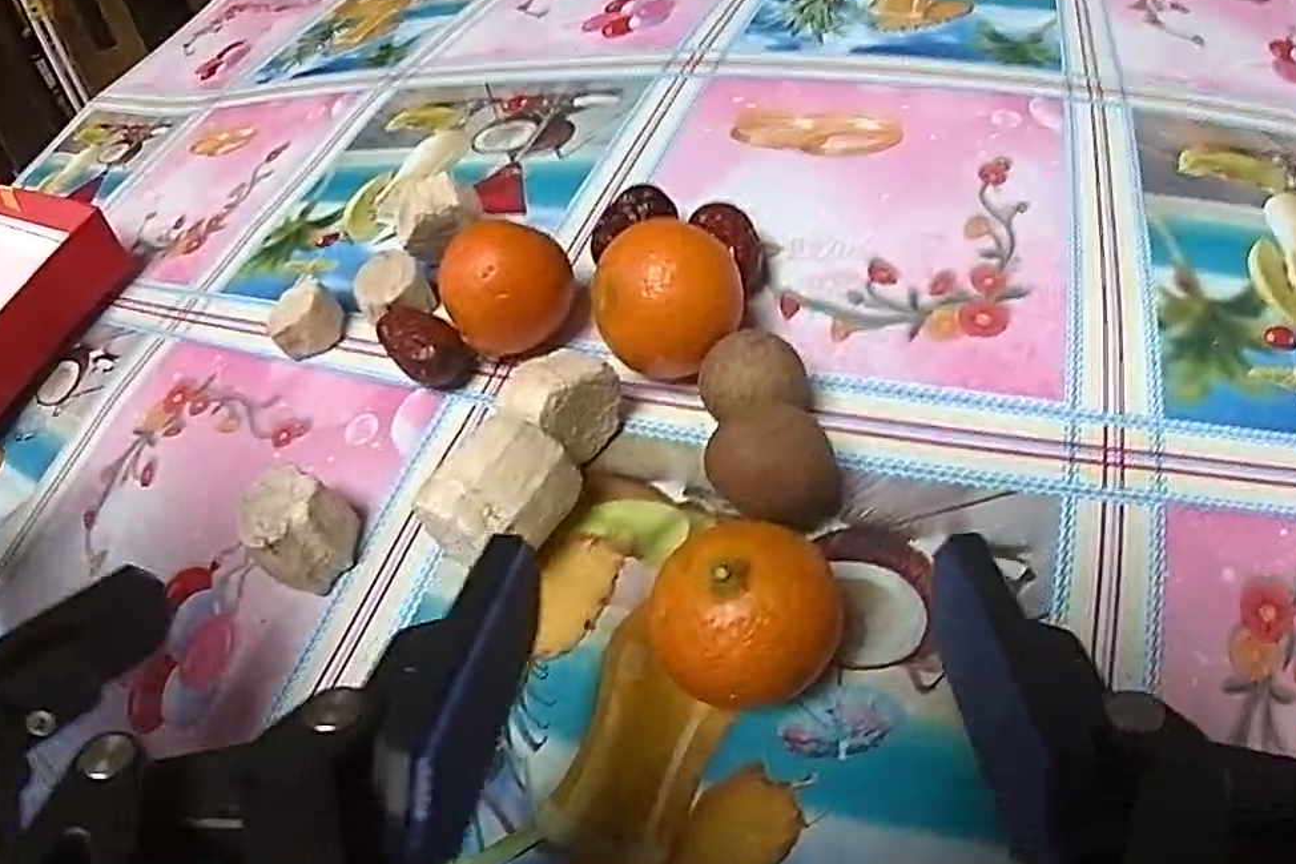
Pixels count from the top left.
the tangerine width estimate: 3.2 cm
